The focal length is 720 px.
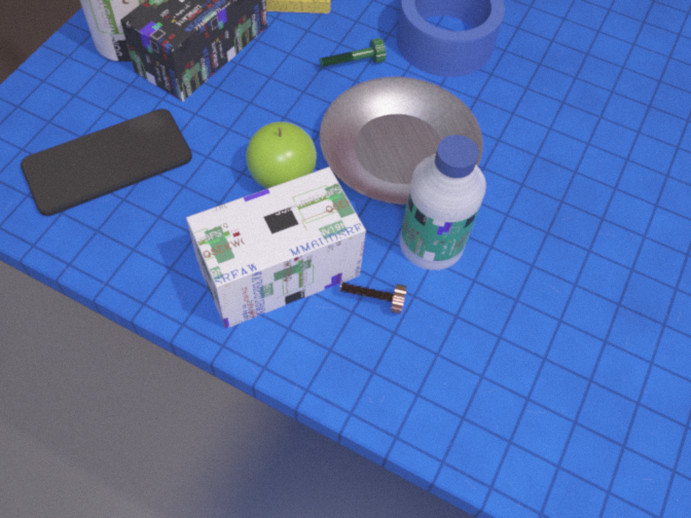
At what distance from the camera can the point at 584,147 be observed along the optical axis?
0.696m

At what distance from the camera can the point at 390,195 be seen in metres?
0.637

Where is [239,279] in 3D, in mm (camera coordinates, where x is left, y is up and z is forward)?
(77, -15, 525)

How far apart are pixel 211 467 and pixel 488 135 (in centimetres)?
98.7

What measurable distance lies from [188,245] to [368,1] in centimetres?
35.2

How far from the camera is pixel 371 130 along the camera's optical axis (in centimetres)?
68.9

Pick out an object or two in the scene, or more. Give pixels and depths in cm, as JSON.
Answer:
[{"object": "plate", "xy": [391, 133], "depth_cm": 68.8}, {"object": "bolt", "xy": [370, 51], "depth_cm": 72.5}, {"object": "bottle", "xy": [442, 205], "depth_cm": 54.3}, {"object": "box", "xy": [278, 246], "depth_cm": 53.9}]

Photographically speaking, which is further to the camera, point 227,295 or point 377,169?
point 377,169

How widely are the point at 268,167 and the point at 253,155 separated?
0.018 metres

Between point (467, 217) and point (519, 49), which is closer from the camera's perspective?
point (467, 217)

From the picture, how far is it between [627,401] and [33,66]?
629 mm

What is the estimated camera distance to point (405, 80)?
2.305ft

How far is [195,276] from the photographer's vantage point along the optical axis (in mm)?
605

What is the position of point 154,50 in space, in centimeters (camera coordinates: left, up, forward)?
(17.5, 19.1, 66.1)

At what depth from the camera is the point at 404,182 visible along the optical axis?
0.660m

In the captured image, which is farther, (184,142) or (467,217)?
(184,142)

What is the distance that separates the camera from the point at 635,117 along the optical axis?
718 millimetres

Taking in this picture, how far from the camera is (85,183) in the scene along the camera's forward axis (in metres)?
0.638
